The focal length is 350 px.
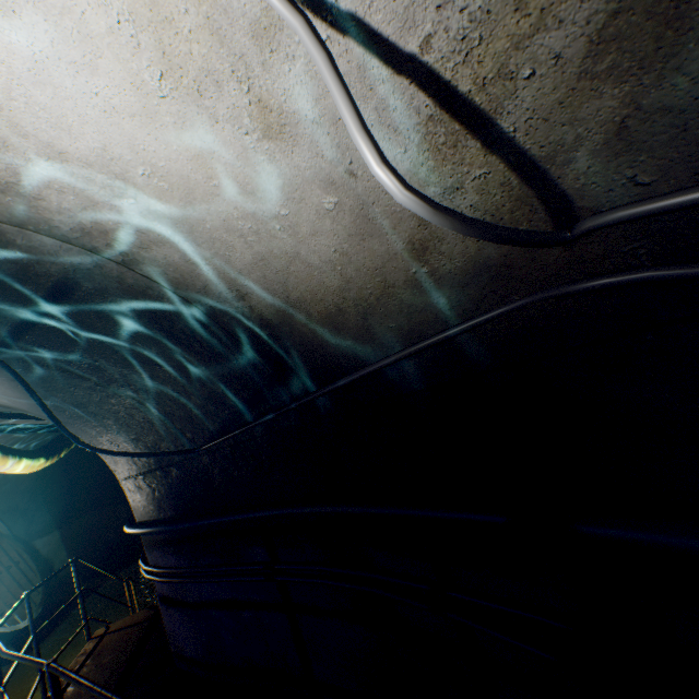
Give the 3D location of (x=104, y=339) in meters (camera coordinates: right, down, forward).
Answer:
(-1.97, -0.08, 2.81)

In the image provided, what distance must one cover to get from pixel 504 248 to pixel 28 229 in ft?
7.96

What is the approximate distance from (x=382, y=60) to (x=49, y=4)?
1.01 metres

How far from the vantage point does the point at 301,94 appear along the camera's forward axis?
111 cm

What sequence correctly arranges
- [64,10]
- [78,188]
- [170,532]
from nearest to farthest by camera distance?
1. [64,10]
2. [78,188]
3. [170,532]

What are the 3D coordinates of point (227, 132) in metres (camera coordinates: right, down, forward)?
(-0.45, -0.81, 1.30)

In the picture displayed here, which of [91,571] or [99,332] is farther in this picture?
[91,571]

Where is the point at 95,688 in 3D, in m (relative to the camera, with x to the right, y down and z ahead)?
(-1.41, 1.89, 1.94)

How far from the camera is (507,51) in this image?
2.71 ft

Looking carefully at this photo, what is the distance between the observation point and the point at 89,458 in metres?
11.8

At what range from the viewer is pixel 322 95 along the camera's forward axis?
1.09 metres

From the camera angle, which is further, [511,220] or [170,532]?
[170,532]

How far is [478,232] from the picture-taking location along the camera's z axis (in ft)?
2.91

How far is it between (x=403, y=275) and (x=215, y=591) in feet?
12.4

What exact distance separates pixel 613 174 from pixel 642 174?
58mm

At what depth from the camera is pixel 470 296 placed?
1341 mm

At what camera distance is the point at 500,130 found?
3.09 feet

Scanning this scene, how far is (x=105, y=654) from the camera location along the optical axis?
4.86 meters

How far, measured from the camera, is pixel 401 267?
4.77 ft

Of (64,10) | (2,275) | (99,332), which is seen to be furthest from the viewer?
(99,332)

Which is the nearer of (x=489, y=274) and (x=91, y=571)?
(x=489, y=274)

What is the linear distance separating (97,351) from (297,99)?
9.21 ft

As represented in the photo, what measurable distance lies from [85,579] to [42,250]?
13.4 metres
